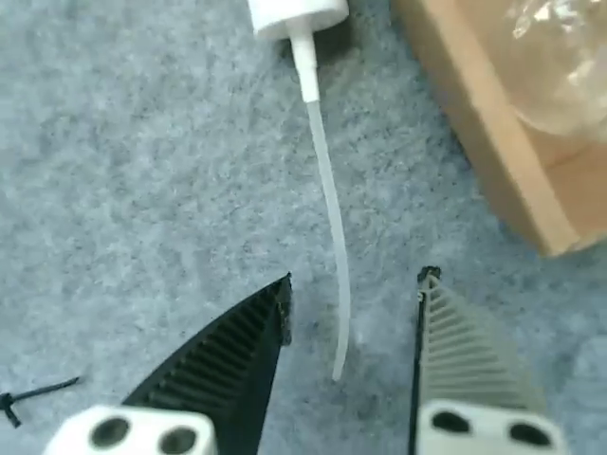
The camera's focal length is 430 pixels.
How far away does the cardboard box at <493, 124> sit from the point where this was shot? Roughly is fine.
0.08 m.
Looking at this photo, what's the depth of the point at <550, 403>? Roughly is fine.
0.14 m.
In terms of distance to the camera, which is greater: the point at <374, 426> or the point at <105, 78>?
The point at <374, 426>.
what is distance between the cardboard box at <493, 124> and the point at <202, 312>
Roughly is fine.
0.10 m.
Measure the straight-line distance from the point at <550, 403> to the point at <136, 154>. Roughly is fine.
0.15 m.
What's the depth to the point at <202, 312>? Roughly is fine.
0.14 m.
Let me know the depth of the point at <1, 127>. Roughly is fine.
0.13 m.
How far back from the lens is the point at <28, 114>? Roughly is fine.
0.13 m.
